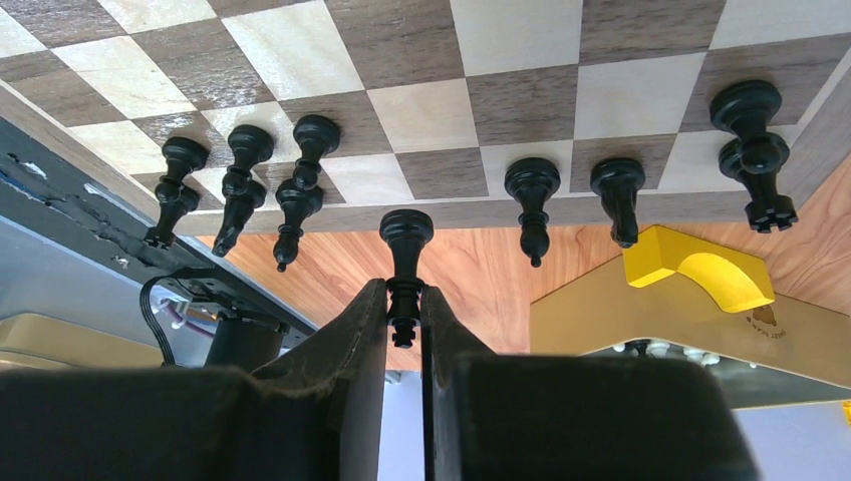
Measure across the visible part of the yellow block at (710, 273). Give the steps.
Real size ≈ 8.1 cm
Opposite edges: (624, 250), (773, 290)
Size in pixels = √((773 - 624)² + (290 - 250)²) = 154 px
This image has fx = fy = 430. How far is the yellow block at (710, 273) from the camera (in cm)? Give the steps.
Distance = focal length · real size / size in pixels = 430 · 8.1 / 154 = 22.6 cm
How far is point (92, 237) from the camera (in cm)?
30.5
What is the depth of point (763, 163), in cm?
10.8
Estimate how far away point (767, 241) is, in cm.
22.1
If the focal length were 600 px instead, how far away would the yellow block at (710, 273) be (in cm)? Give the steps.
Distance = focal length · real size / size in pixels = 600 · 8.1 / 154 = 31.6 cm
